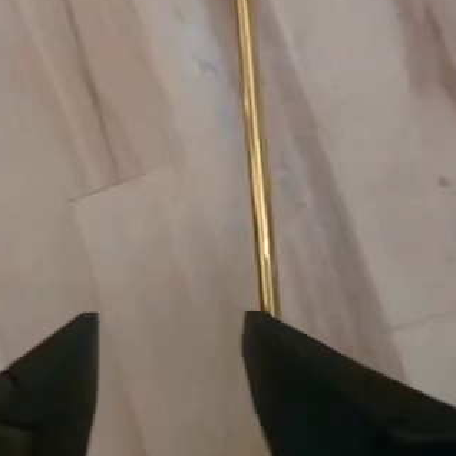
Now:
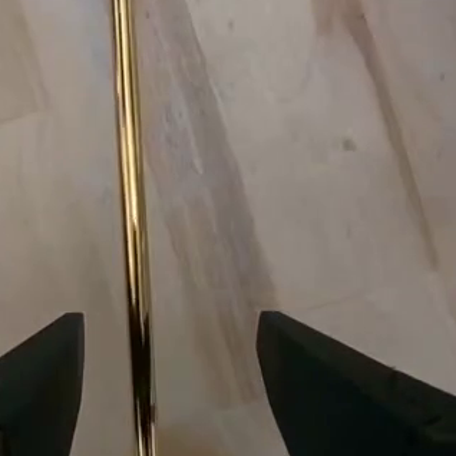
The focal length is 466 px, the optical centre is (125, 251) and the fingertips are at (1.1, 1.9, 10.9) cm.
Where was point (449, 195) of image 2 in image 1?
out of view
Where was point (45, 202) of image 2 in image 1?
[180, 236]
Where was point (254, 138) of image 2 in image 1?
[359, 179]
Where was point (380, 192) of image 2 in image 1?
out of view
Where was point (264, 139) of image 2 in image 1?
[369, 180]
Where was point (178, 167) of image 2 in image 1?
[291, 205]
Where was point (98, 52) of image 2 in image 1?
[223, 113]
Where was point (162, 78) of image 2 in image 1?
[277, 133]
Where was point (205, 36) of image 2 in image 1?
[314, 97]
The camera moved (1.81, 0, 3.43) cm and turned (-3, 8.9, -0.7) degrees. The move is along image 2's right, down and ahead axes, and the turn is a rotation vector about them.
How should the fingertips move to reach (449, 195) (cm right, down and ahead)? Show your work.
Same point in image 1: out of view, so can't triangulate
Depth ≈ 13.2 cm
Right of the camera = (x - centre x) · depth / focal length = (449 - 125) · 13.2 / 466 = 9.2 cm
Down from the camera = (y - centre y) · depth / focal length = (195 - 251) · 13.2 / 466 = -1.6 cm
From the fingertips = (right, down, depth) - fingertips = (9.2, -1.6, 13.2) - (1.1, 1.9, 10.9) = (8.1, -3.5, 2.3) cm
Would the fingertips close on that exact spot? no
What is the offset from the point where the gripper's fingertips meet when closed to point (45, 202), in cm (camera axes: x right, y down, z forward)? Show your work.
Same point in image 1: (180, 236)
Lens distortion: small
With the camera's turn undone = (180, 236) rotated by (3, -8.9, 0.7) degrees = (108, 212)
Disparity in x = 108 - 45 = 63 px
Pixels from centre = 108 - 125 = -17 px
Depth = (focal length · move right - pixels from centre · move ahead) / disparity = (466 · 1.81 - (-17) · 3.43) / 63 = (843.46 - (-58.31)) / 63 = 901.77 / 63 = 14.3 cm
Right of the camera = (x - centre x) · depth / focal length = (45 - 125) · 14.3 / 466 = -2.5 cm
Down from the camera = (y - centre y) · depth / focal length = (202 - 251) · 14.3 / 466 = -1.5 cm
From the fingertips = (right, down, depth) - fingertips = (-2.5, -1.5, 14.3) - (1.1, 1.9, 10.9) = (-3.6, -3.4, 3.4) cm
Would the fingertips close on that exact spot? no
